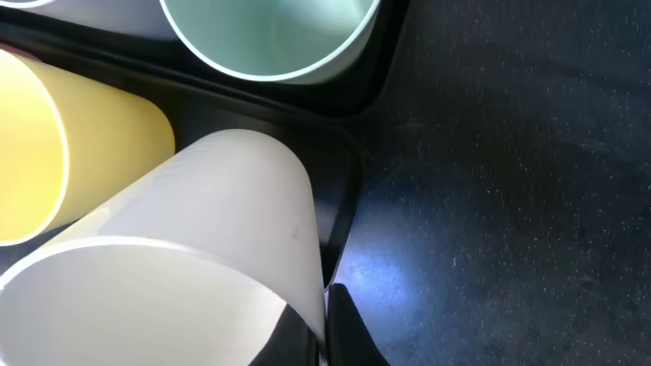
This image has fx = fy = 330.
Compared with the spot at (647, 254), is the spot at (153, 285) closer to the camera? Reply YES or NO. YES
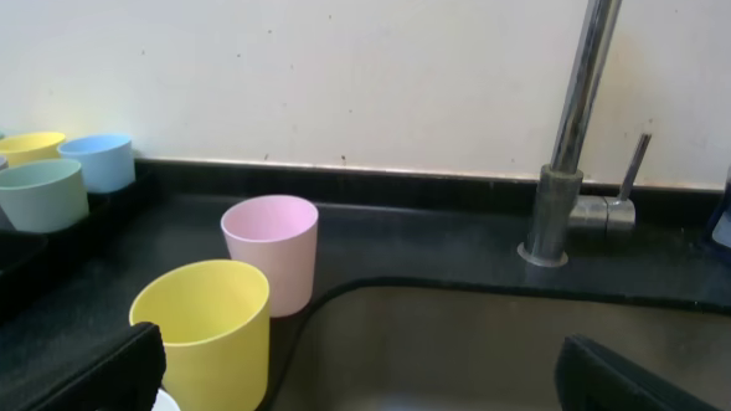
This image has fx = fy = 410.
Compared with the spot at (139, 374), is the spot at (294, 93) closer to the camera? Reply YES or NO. NO
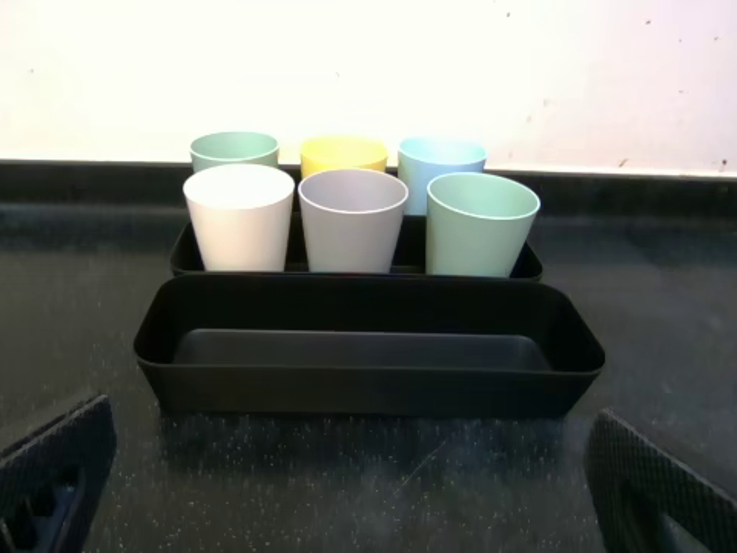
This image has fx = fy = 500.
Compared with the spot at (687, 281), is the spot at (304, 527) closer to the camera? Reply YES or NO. YES
